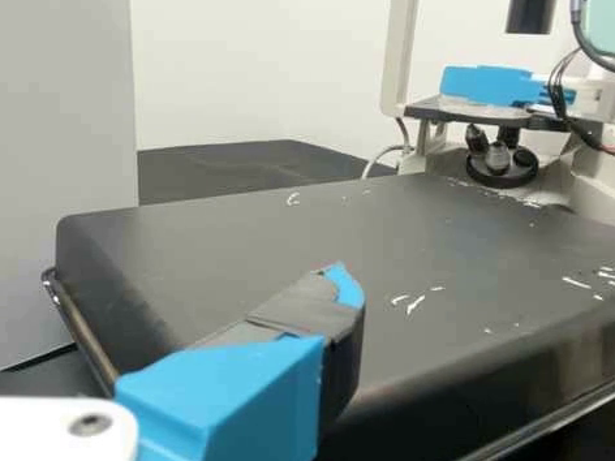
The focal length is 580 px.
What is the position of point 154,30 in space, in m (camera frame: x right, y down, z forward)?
(-0.329, -0.430, 1.228)

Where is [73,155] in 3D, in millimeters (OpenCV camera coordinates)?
(-171, -55, 415)

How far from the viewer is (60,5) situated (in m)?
0.38

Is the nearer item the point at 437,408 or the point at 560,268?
the point at 437,408

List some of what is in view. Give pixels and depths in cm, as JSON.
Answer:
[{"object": "black slab", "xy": [399, 283], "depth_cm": 31.9}]

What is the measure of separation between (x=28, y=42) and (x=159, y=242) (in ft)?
0.53

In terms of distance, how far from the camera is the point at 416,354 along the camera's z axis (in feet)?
0.82

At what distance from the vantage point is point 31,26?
0.37 m

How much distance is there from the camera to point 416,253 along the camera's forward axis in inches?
14.32

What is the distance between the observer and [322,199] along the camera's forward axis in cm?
46.1

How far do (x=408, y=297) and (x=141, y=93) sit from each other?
108.9 centimetres

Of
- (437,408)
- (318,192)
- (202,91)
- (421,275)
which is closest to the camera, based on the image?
(437,408)

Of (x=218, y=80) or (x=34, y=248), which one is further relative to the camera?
(x=218, y=80)

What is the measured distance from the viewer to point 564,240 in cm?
39.9

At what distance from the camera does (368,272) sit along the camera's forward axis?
12.98 inches

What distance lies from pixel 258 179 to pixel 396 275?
0.77 m

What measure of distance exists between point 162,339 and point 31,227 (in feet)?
0.67

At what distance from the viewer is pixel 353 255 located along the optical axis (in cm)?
35.4
